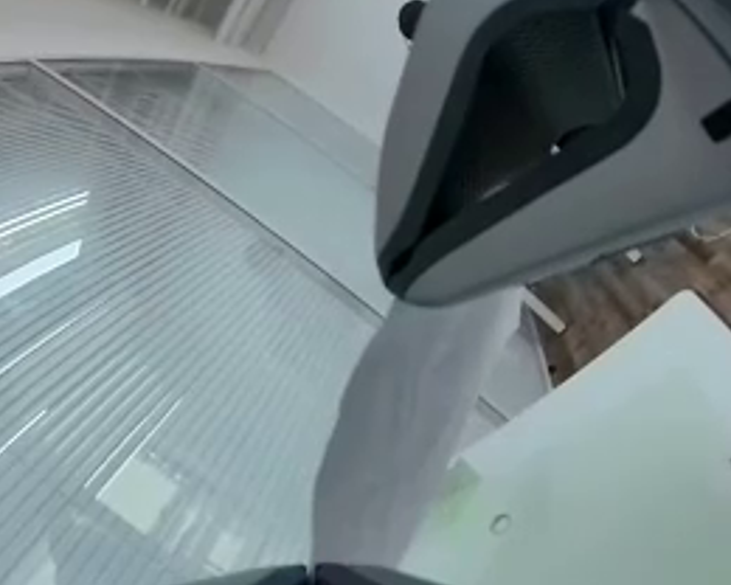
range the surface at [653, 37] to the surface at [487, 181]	6.1 cm.
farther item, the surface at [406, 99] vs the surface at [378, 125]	The surface at [378, 125].
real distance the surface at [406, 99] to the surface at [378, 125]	284.2 cm.
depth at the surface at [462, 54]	11.1 cm.
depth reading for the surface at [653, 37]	8.1 cm.
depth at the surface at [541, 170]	9.8 cm.
